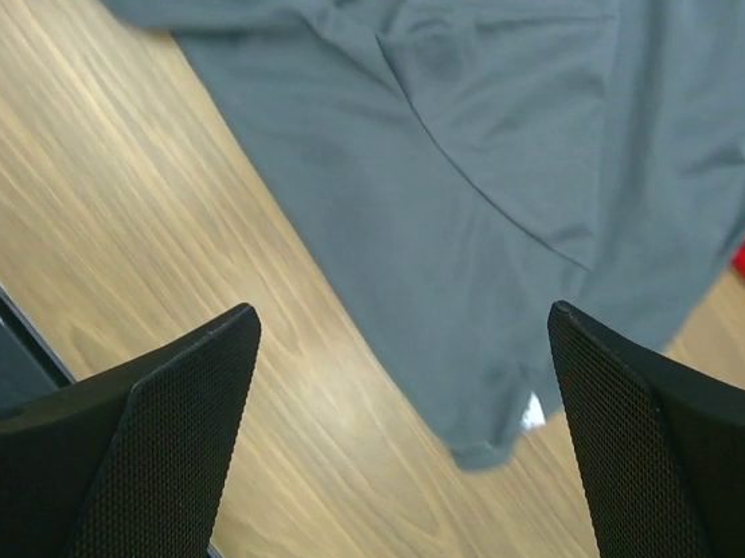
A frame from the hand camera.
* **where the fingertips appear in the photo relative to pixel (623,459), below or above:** above
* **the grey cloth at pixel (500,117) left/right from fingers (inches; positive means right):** 2.1
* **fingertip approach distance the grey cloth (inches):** 6.9
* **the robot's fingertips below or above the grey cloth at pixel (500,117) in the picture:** below
